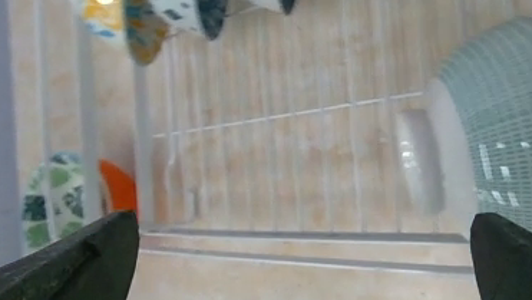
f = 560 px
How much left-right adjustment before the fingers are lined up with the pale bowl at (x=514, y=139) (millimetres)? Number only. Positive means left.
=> -76
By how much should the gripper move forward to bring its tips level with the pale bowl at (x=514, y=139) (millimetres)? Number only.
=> 53
